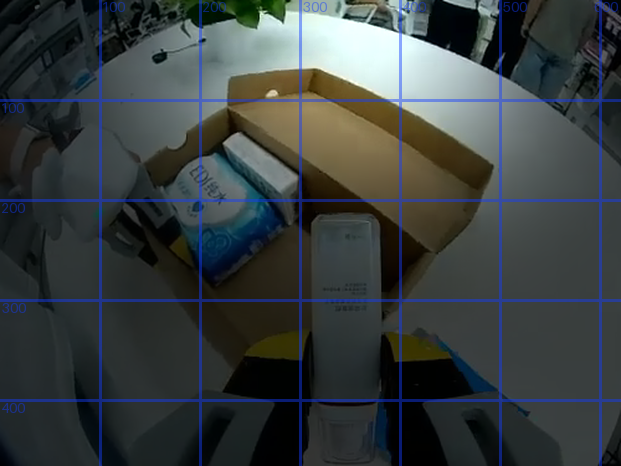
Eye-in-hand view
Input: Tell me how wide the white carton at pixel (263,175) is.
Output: roughly 40mm
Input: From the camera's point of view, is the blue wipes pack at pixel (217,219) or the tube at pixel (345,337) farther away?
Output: the blue wipes pack
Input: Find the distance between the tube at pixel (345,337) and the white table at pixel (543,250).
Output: roughly 352mm
